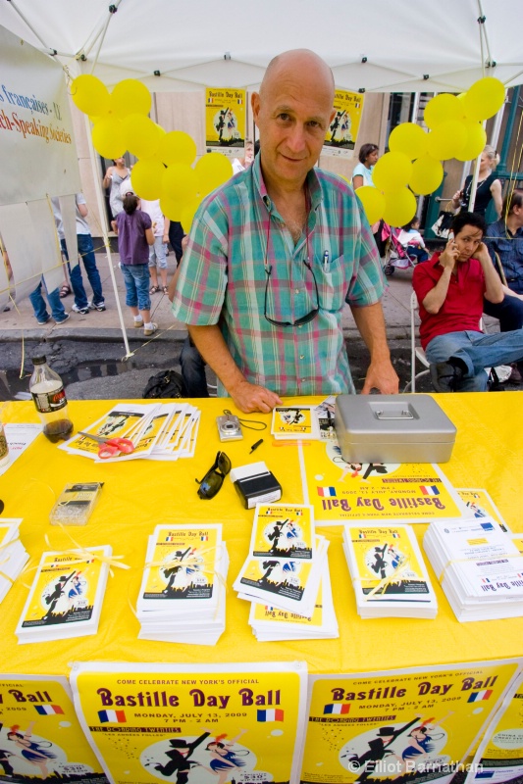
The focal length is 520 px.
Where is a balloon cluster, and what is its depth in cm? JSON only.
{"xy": [149, 146], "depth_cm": 256.6}
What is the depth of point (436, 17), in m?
2.53
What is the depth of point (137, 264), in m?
3.89
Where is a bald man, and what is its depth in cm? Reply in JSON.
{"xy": [285, 259], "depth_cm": 144.5}
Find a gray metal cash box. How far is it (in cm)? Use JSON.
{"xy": [392, 429], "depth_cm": 123.7}
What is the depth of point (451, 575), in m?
0.96
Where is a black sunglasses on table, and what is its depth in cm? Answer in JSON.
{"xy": [214, 476], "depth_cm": 121.8}
